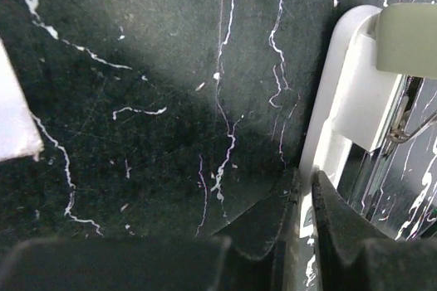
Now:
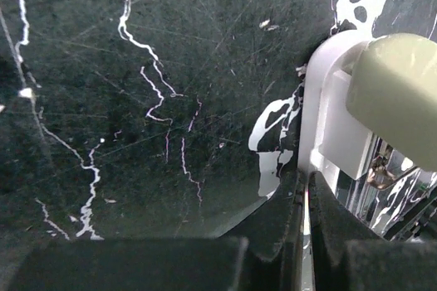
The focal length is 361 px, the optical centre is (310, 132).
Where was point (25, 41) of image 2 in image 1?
[225, 41]
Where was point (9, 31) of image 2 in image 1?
[220, 34]
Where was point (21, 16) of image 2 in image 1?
[228, 25]
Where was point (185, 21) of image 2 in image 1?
[303, 35]
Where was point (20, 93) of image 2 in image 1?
[214, 74]
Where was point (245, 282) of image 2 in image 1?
on the gripper
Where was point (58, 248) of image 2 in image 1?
on the gripper
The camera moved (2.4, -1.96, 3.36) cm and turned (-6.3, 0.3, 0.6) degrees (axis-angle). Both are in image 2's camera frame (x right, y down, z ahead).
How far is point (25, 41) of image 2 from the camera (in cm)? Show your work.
Same point in image 1: (225, 41)
Lens distortion: too large to triangulate
Depth ≈ 5.9 cm
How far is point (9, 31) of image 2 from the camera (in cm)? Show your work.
Same point in image 1: (220, 34)
Lens distortion: too large to triangulate
Depth ≈ 5.7 cm
